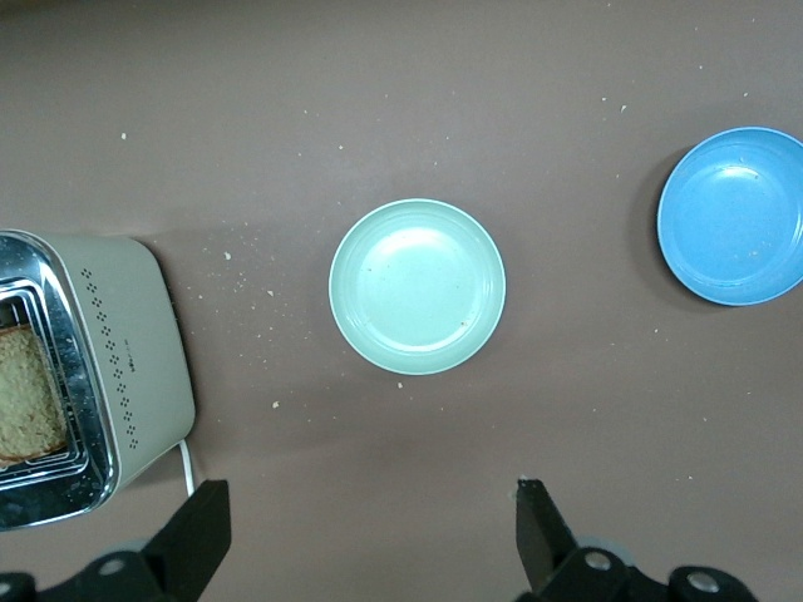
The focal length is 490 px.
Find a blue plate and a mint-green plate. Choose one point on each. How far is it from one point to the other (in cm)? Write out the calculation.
Blue plate: pixel (732, 200), depth ≈ 55.4 cm
Mint-green plate: pixel (417, 276), depth ≈ 56.5 cm
Offset across the image ≈ 37.2 cm
Depth offset = 56.5 − 55.4 = 1.1 cm
Total distance = √(offset across the image² + depth offset²) = √(37.2² + 1.1²) = 37.2 cm
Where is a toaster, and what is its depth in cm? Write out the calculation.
Pixel: (90, 297)
Opposite edges: (97, 237), (97, 507)
Size in the image = 507 − 237 = 270 px
True size ≈ 24.9 cm
Depth = focal length × true size / size in the image = 490 × 24.9 / 270 = 45.2 cm
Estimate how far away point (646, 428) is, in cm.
59.3
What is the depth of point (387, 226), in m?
0.553
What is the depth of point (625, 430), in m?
0.593
